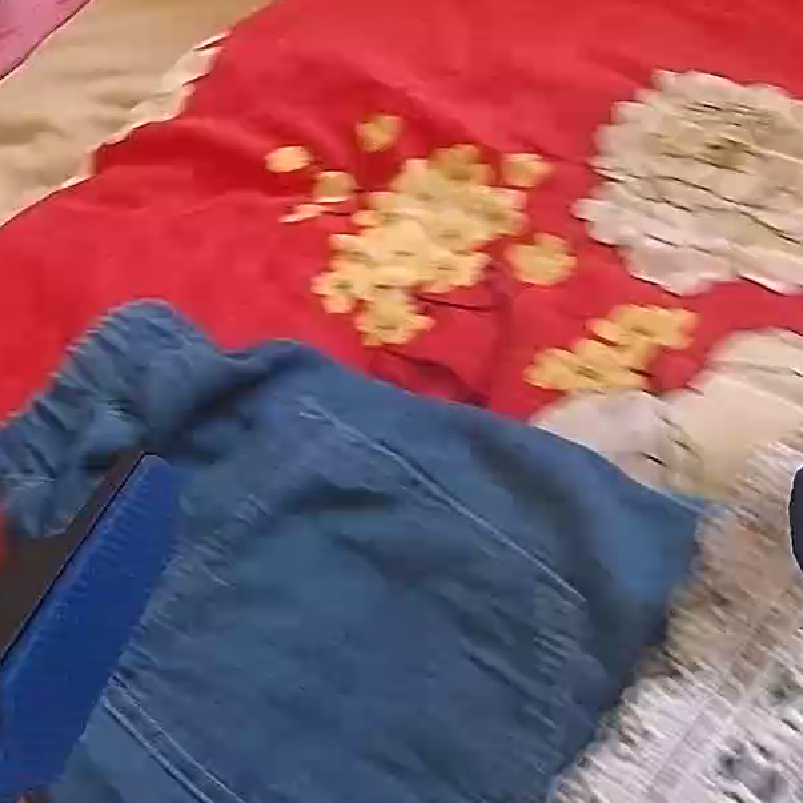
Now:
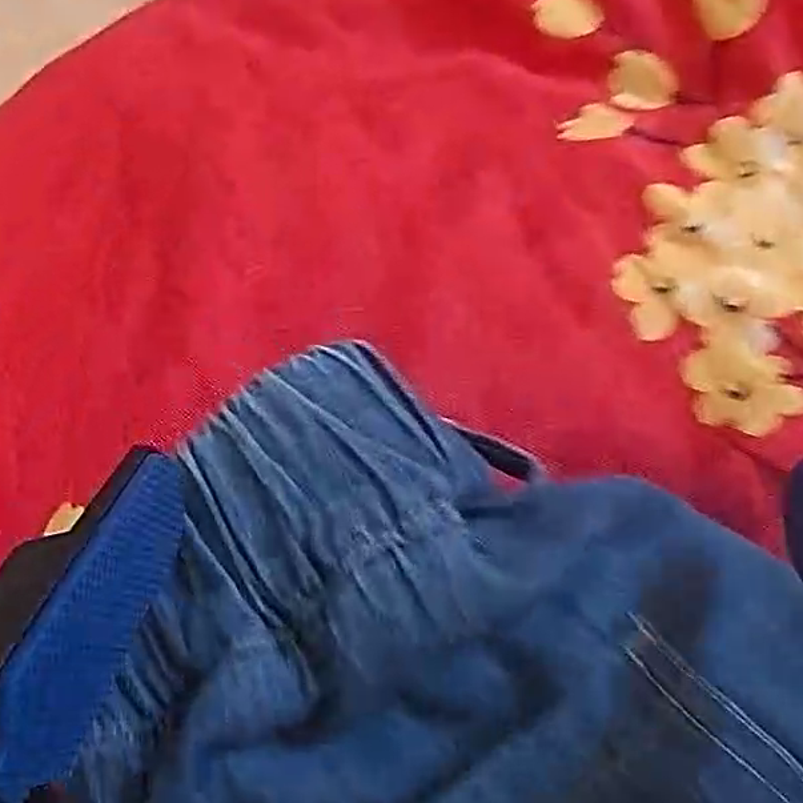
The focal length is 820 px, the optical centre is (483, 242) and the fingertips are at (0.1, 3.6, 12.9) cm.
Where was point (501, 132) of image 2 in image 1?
[251, 229]
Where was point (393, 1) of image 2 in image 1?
[188, 172]
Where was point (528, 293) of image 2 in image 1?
[269, 303]
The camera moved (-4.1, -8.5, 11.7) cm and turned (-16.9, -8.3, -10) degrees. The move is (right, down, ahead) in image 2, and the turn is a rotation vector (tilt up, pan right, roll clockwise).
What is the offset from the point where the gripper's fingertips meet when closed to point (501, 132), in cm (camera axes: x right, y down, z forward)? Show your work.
Same point in image 1: (251, 229)
Lens distortion: small
Without the rotation = (251, 229) rotated by (16.9, 8.3, 10) degrees = (394, -48)
Parallax in y = -48 - 132 = -180 px
Pixels from centre = -48 - 242 = -290 px
Depth = (focal length * move down - pixels from centre * move ahead) / parallax = (820 * (-8.5) - (-290) * 11.7) / (-180) = (-6970 - (-3393)) / (-180) = -3577 / (-180) = 19.9 cm
Right of the camera = (x - centre x) * depth / focal length = (501 - 483) * 19.9 / 820 = 0.4 cm
Down from the camera = (y - centre y) * depth / focal length = (132 - 242) * 19.9 / 820 = -2.7 cm
Offset = (right, down, depth) - fingertips = (0.4, -2.7, 19.9) - (0.1, 3.6, 12.9) = (0.3, -6.3, 7.0) cm
Between the fingers? no
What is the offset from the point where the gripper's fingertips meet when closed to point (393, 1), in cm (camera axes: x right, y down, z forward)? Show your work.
Same point in image 1: (188, 172)
Lens distortion: small
Without the rotation = (188, 172) rotated by (16.9, 8.3, 10) degrees = (337, -120)
Parallax in y = -120 - 1 = -121 px
Pixels from centre = -120 - 242 = -362 px
Depth = (focal length * move down - pixels from centre * move ahead) / parallax = (820 * (-8.5) - (-362) * 11.7) / (-121) = (-6970 - (-4235.4)) / (-121) = -2734.6 / (-121) = 22.6 cm
Right of the camera: about -2.6 cm
Down from the camera: about -6.9 cm
Offset = (right, down, depth) - fingertips = (-2.6, -6.9, 22.6) - (0.1, 3.6, 12.9) = (-2.7, -10.5, 9.7) cm
Between the fingers? no
